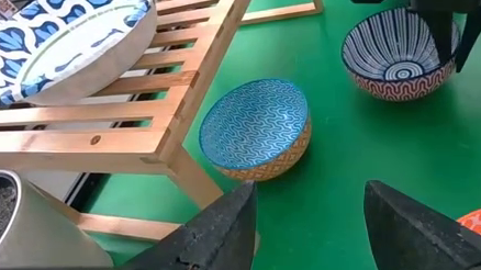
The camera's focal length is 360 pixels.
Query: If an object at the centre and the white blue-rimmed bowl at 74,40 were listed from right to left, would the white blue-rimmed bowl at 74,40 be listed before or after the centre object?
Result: after
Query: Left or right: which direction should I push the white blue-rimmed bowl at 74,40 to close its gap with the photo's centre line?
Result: right
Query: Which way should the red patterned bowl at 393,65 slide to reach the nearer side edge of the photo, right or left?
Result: right
